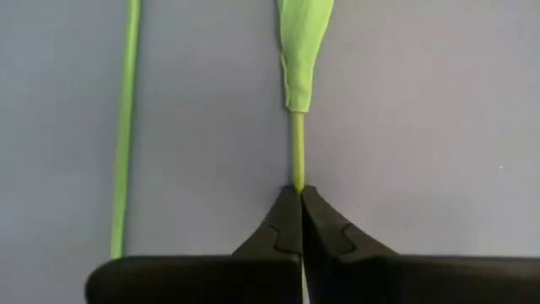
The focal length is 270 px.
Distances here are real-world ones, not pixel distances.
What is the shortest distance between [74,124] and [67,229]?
0.039 m

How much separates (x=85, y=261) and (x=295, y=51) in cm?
10.8

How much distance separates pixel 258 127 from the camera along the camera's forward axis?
0.298ft

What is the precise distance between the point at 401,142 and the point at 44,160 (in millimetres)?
125

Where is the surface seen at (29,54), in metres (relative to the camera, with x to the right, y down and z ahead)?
(-0.086, -0.035, 0.095)

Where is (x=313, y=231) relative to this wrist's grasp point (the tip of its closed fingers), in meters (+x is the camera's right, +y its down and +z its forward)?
(0.000, 0.003, -0.034)

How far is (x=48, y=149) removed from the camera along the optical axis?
9.8 cm

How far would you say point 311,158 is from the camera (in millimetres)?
91

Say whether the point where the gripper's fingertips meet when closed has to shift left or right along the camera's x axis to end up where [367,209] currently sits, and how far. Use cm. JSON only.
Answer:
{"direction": "right", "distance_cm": 2.1}

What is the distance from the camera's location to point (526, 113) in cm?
8.7

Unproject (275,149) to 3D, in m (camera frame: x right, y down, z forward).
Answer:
(0.000, -0.002, 0.091)

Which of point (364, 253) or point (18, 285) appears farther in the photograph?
point (18, 285)

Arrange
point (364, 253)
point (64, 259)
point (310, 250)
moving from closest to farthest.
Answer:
point (364, 253), point (310, 250), point (64, 259)

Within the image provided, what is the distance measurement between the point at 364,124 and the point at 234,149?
0.143 ft

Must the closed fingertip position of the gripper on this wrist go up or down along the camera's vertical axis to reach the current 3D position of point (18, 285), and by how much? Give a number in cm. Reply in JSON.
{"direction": "down", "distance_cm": 3.1}

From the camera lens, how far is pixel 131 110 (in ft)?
0.315

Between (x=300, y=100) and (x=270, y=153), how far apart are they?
20mm

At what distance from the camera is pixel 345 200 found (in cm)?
9.2

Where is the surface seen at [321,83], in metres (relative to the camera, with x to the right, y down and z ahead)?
(0.015, -0.023, 0.088)

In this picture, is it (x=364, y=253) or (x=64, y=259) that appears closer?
(x=364, y=253)

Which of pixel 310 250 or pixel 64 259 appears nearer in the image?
pixel 310 250

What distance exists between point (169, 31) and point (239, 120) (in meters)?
0.038

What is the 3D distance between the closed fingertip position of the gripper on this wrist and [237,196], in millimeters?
28

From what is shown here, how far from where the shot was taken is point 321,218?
0.077 metres

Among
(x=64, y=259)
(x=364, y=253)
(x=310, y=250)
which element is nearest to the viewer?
(x=364, y=253)

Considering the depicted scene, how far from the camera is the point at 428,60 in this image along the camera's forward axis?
8.6 centimetres

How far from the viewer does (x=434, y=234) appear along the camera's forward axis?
9.2cm
